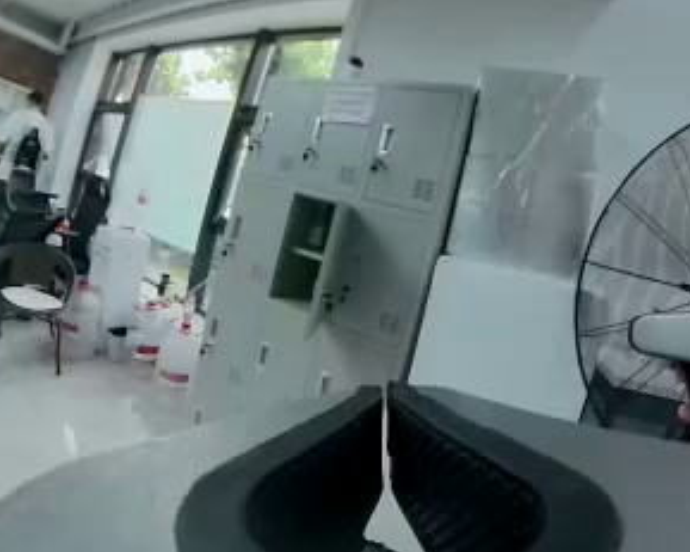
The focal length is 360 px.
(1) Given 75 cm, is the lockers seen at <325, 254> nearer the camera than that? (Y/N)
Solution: N
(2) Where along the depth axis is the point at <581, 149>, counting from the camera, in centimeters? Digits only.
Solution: 95.3
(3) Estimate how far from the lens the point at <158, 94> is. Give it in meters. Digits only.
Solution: 3.103
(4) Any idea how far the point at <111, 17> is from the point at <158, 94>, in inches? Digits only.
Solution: 45.0
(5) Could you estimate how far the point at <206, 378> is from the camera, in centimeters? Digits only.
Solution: 159.9
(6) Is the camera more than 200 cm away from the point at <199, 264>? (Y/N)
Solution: Y
